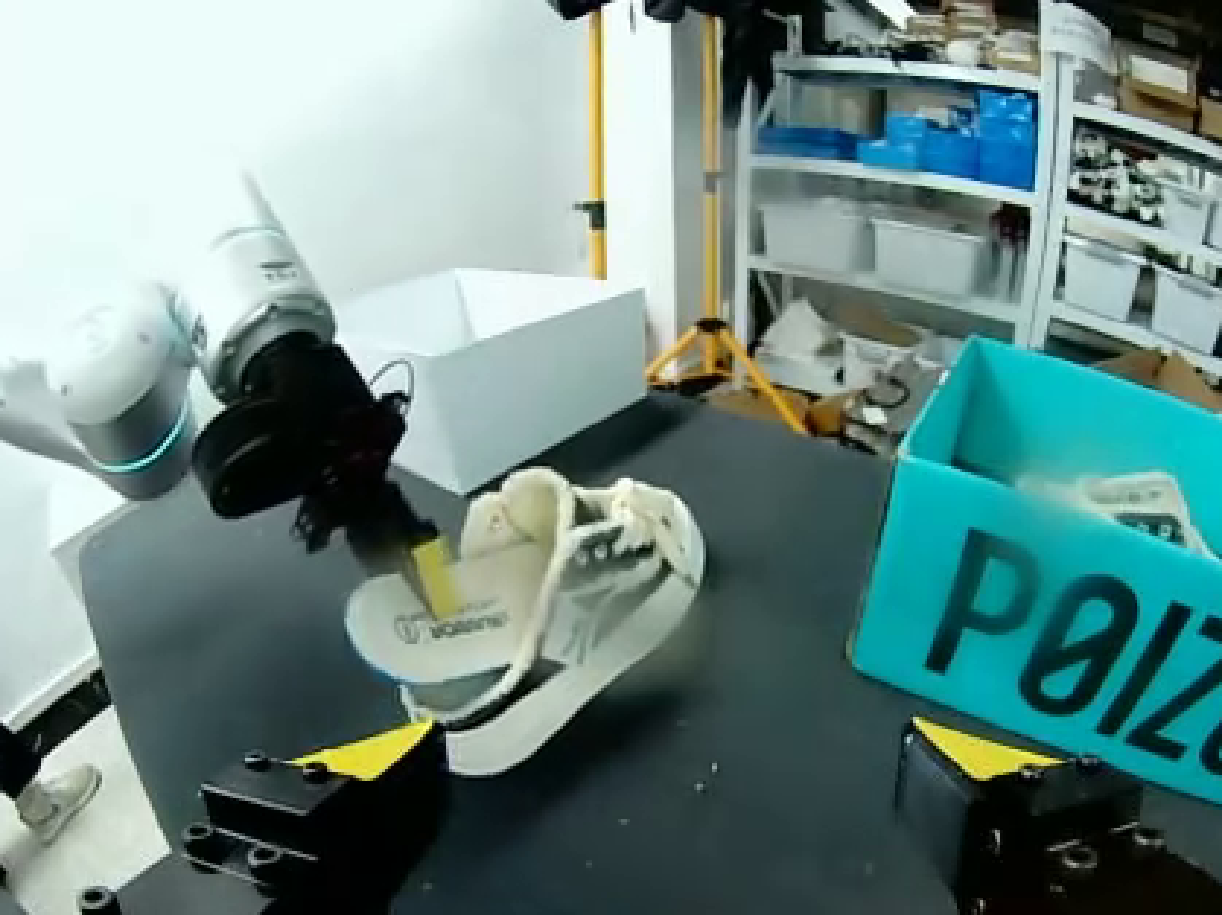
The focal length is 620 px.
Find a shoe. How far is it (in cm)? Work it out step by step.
Position in the image: (576, 581)
Endpoints: (469, 514), (605, 682)
Apparent size = √((605 − 469)² + (682 − 514)²) = 216 px
Physical size ≈ 12.6 cm
Depth = focal length × physical size / apparent size = 620 × 12.6 / 216 = 36.2 cm
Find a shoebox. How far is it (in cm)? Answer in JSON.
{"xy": [1100, 671], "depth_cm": 27.5}
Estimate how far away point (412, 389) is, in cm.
52.9
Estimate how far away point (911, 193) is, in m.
2.070
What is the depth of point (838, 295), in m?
2.509
